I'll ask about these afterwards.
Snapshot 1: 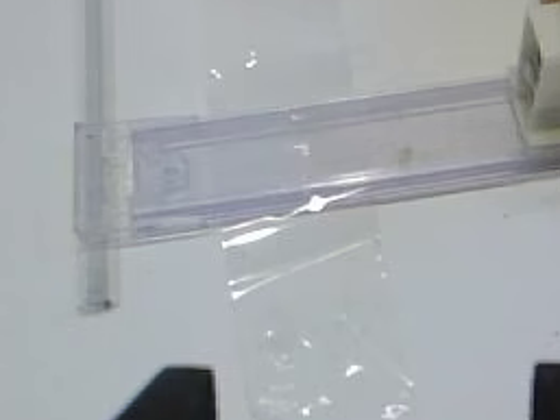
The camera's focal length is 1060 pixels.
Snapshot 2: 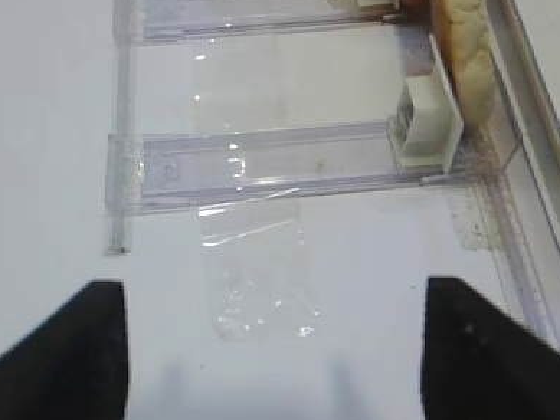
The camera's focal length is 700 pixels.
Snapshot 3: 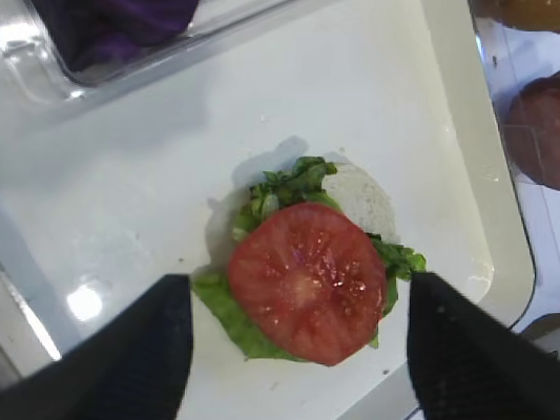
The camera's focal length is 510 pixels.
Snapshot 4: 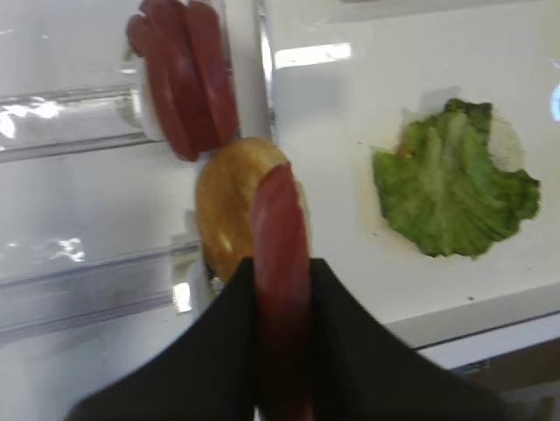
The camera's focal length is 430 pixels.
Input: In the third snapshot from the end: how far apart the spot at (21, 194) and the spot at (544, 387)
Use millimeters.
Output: 279
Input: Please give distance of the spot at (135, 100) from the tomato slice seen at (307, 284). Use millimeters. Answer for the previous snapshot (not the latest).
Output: 109
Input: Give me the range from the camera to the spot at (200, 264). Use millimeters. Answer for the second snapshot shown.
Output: 302
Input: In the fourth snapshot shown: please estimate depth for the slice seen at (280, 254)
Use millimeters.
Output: 97
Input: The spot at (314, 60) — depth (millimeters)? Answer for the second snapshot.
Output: 356
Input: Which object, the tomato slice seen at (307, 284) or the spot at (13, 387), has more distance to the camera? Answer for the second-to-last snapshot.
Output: tomato slice seen at (307, 284)
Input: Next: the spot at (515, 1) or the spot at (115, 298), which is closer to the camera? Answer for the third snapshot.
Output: spot at (115, 298)
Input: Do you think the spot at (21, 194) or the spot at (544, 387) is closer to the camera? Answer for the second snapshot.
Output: spot at (544, 387)
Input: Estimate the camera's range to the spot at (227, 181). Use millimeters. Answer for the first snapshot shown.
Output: 318
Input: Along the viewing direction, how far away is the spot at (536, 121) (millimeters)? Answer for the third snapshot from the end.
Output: 333
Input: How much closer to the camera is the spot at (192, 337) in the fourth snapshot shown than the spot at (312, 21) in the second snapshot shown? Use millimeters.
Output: 292
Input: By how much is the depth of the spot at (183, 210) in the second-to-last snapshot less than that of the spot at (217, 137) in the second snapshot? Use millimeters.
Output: 97
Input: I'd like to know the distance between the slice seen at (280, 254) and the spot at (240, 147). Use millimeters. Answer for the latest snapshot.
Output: 121
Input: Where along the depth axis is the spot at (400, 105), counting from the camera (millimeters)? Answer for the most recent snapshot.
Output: 282
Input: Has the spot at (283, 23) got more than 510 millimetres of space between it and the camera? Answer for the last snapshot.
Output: Nope.
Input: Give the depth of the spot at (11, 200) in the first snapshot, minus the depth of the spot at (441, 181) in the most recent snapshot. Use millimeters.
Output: 54
